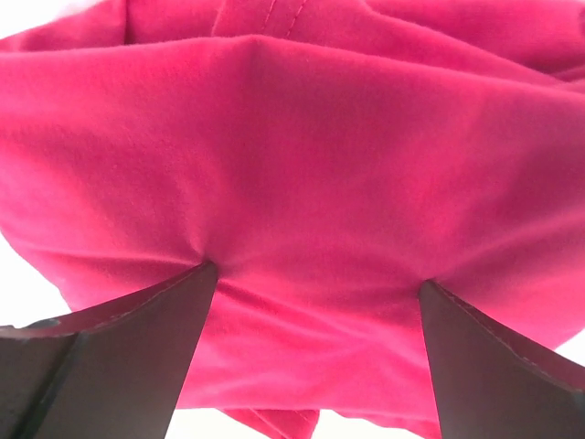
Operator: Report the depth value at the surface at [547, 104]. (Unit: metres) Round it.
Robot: ~0.11 m.
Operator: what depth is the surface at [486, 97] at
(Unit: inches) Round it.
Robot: ~4 in.
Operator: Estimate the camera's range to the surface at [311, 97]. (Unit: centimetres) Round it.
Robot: ~11 cm.
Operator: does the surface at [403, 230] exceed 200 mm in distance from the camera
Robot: No.
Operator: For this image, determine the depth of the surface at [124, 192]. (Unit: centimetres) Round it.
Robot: ~12 cm.
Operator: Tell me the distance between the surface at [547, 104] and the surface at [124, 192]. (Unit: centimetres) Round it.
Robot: ~14 cm.
